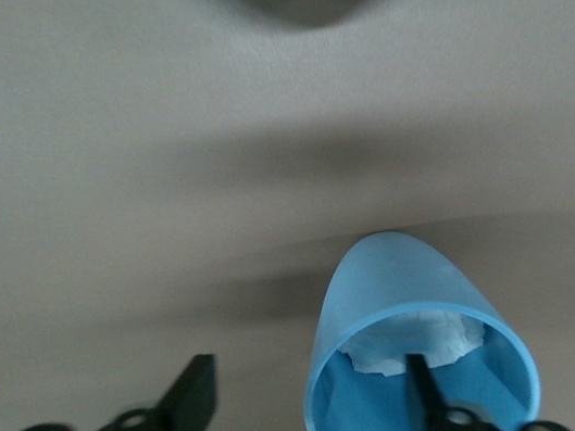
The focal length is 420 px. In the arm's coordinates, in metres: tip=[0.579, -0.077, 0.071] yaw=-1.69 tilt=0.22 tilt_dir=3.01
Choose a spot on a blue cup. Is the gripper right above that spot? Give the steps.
Blue cup: pixel (391, 275)
Spot straight below the gripper: (309, 371)
Error right in the picture ≈ 0.033 m
Error up in the picture ≈ 0.038 m
Picture right, in the arm's axes = (cos(yaw), sin(yaw)) = (cos(-1.69), sin(-1.69)) = (-0.119, -0.993)
Picture up, in the arm's axes = (-sin(yaw), cos(yaw)) = (0.993, -0.119)
Move = error right × picture right + error up × picture up = 0.033 × (-0.119, -0.993) + 0.038 × (0.993, -0.119) = (0.034, -0.037) m
Goal = tip + move = (0.579, -0.077) + (0.034, -0.037) = (0.613, -0.114) m
Distance to move = √(0.034² + (-0.037)²) = 0.050 m
Lined up (within 0.02 m)? 0.050 ≥ 0.02, so no
